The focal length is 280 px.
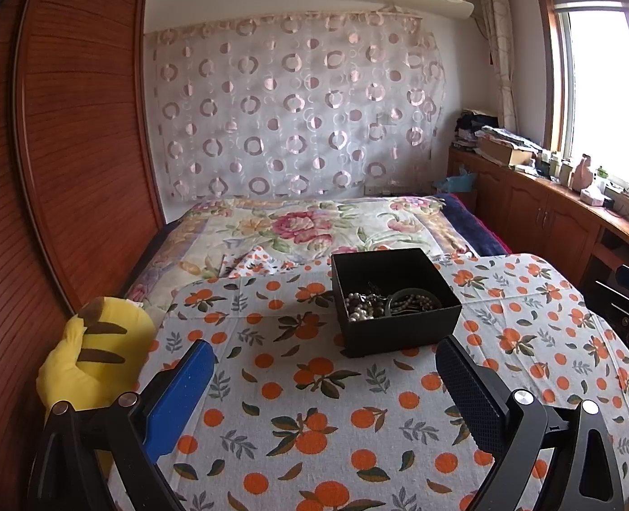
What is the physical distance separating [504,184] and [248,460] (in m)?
1.93

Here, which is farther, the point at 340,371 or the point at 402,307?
the point at 402,307

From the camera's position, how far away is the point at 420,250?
14.27 inches

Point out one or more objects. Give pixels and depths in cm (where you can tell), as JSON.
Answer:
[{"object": "curtain", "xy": [295, 108], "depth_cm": 184.4}, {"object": "plush toy", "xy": [91, 353]}, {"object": "cloth", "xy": [326, 407], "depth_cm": 23.5}, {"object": "wardrobe", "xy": [69, 158]}, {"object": "cabinet", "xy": [552, 213], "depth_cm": 107.8}, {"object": "bed", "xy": [307, 226], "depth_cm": 120.8}]

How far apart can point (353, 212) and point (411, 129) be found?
1168mm

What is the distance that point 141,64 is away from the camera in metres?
0.84

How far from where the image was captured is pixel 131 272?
3.038 ft

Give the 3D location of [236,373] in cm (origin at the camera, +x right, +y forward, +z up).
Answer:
(-8.5, 27.2, -12.6)

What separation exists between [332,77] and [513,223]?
5.276 ft

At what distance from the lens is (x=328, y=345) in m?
0.30

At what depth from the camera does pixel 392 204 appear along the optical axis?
1378mm

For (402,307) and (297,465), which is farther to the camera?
(402,307)

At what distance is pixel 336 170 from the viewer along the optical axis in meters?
2.11

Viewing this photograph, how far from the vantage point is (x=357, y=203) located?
1409 mm

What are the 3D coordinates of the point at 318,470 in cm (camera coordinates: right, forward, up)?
(0.1, 17.9, -17.7)

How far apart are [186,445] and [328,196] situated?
2136mm

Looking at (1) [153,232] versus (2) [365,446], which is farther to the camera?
(1) [153,232]

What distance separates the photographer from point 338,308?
0.33 metres
